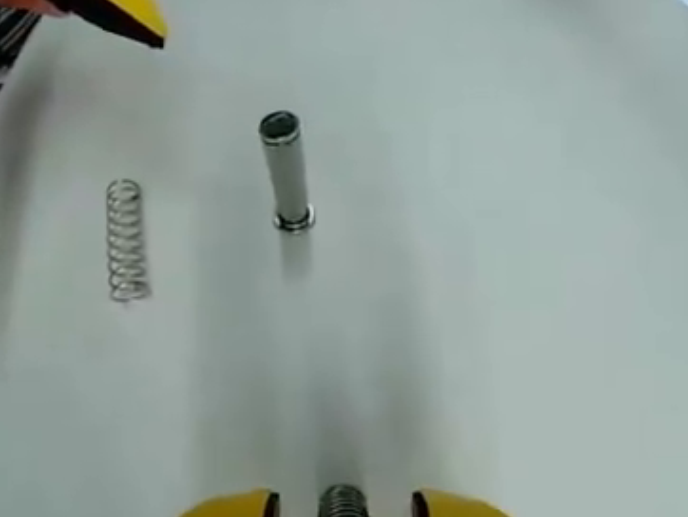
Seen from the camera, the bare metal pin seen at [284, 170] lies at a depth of 0.12 m.
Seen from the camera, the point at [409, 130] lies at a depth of 0.18 m.
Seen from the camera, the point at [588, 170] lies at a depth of 0.18 m.
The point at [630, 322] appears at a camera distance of 0.15 m.
